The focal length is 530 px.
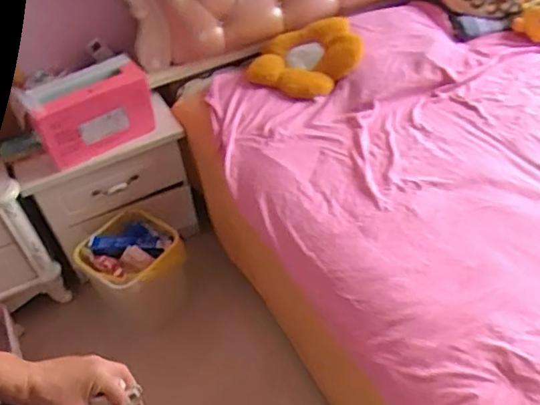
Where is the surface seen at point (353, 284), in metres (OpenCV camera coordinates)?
(0.172, 0.169, 1.103)

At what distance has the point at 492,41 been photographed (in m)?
1.70

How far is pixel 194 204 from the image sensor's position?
1746 mm

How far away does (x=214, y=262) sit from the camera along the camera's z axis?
5.749 ft

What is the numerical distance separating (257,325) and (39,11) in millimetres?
1170

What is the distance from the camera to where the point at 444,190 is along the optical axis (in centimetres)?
127.9

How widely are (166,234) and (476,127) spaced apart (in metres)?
0.93

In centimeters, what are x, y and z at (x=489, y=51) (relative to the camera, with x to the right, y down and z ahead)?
(70.1, -48.3, 170.4)

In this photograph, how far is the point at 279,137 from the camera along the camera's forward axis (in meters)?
1.45

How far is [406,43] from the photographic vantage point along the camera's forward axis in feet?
5.39

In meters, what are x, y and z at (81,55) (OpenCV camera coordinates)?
(-0.588, -0.459, 1.662)

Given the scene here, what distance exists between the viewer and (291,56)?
1.72 meters

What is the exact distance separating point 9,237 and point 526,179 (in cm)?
137.6

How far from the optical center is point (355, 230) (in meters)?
1.19

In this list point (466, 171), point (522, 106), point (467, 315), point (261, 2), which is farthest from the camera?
point (261, 2)

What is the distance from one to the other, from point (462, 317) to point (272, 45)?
1.07m

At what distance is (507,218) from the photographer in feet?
3.90

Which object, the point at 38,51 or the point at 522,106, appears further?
the point at 38,51

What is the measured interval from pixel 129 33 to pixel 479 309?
1212 mm

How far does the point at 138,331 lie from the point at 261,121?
0.83m

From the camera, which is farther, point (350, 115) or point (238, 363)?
point (238, 363)

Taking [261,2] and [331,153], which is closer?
[331,153]

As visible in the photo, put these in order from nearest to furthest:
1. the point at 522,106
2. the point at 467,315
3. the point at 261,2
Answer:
the point at 467,315 < the point at 522,106 < the point at 261,2
